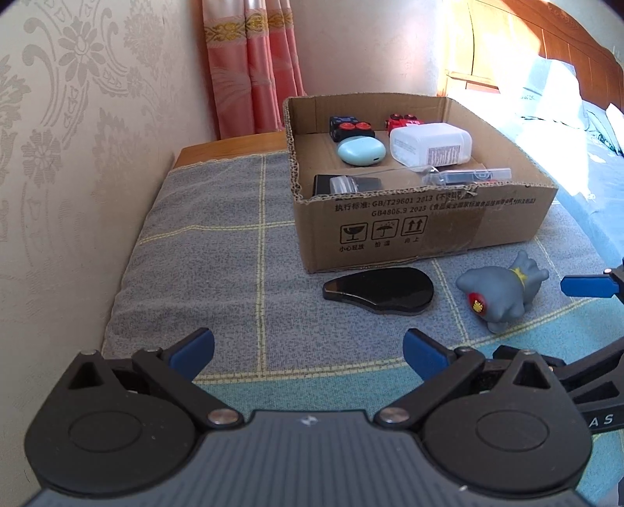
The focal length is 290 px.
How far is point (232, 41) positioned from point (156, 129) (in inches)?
14.41

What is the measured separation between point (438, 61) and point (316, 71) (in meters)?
0.615

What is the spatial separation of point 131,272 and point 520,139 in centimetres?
103.8

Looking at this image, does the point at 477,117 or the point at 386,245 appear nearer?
the point at 386,245

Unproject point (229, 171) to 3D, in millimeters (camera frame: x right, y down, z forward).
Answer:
(-100, -114, 347)

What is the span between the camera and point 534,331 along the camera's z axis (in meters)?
0.188

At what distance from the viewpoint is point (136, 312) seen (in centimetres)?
21.1

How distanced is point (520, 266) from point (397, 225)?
110 millimetres

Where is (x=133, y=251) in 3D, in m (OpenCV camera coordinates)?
(-0.187, -0.011, 0.272)

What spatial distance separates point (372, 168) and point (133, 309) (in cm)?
28.4

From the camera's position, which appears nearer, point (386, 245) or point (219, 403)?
point (219, 403)

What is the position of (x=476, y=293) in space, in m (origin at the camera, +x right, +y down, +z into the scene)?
(0.121, 0.023, 0.184)

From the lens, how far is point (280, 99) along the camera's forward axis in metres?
0.841

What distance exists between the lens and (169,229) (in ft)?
0.930

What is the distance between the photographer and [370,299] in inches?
8.26

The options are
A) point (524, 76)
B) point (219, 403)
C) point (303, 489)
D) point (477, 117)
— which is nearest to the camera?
point (303, 489)

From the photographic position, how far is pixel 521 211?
0.210 metres

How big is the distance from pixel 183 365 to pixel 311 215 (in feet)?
0.410

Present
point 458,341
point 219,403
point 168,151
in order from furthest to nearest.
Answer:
point 168,151 > point 458,341 > point 219,403

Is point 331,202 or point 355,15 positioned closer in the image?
point 331,202

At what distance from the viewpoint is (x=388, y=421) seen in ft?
0.189

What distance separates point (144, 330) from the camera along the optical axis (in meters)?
0.208

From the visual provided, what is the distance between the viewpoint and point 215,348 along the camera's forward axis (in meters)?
0.204
